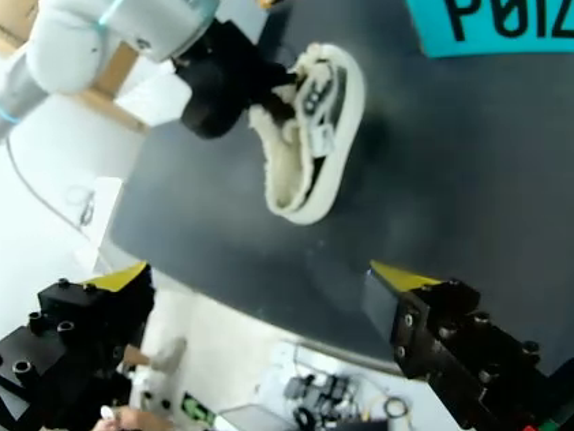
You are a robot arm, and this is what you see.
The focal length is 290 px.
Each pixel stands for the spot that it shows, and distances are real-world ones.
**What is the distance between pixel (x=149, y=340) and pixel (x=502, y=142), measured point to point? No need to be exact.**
80 inches.

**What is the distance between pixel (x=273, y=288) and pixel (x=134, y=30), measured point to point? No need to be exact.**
13 inches.

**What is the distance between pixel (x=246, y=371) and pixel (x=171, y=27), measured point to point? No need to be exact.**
52 inches.

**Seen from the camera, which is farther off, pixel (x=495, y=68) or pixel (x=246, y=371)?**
Pixel (x=246, y=371).

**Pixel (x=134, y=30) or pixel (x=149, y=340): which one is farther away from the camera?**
Pixel (x=149, y=340).

